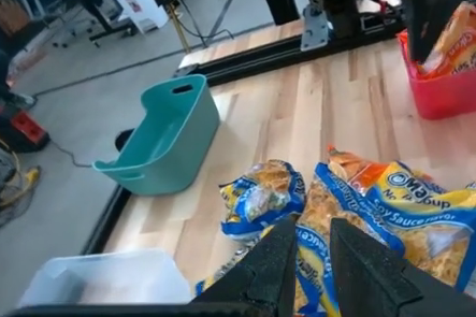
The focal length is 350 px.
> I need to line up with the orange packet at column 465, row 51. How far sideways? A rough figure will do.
right by 0.21 m
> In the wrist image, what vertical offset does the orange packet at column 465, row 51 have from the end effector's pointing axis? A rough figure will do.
up by 0.05 m
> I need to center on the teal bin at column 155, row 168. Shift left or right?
left
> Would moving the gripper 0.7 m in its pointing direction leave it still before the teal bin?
no
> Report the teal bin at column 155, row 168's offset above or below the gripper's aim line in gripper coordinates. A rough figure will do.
down by 0.10 m
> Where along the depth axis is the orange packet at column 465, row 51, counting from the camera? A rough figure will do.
~0.41 m
